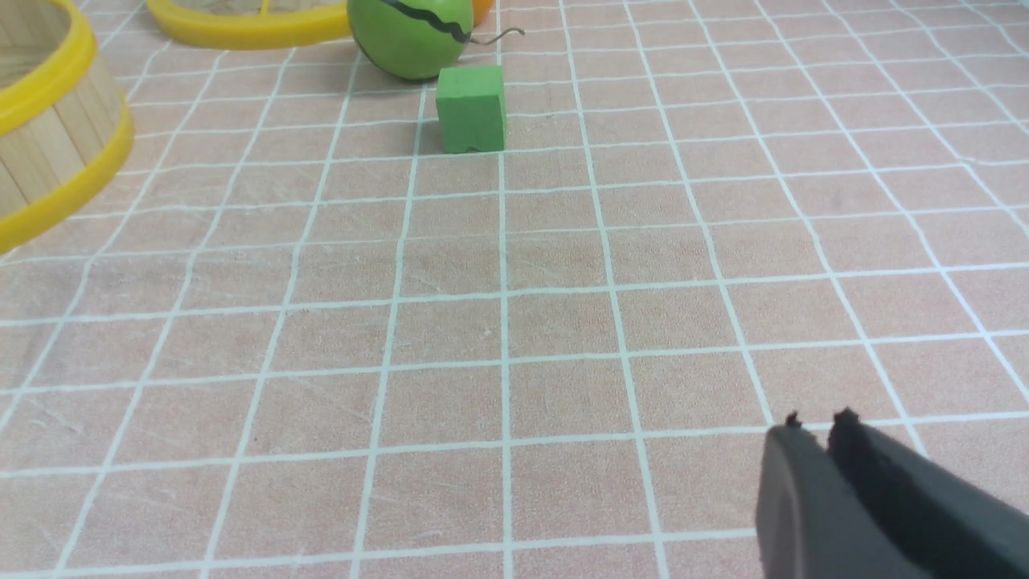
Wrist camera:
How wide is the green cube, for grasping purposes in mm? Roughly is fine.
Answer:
Best guess: 36 mm.
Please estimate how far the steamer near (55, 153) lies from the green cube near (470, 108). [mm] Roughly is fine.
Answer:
I get 208 mm.
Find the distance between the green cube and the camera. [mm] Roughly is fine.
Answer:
Maybe 386 mm.
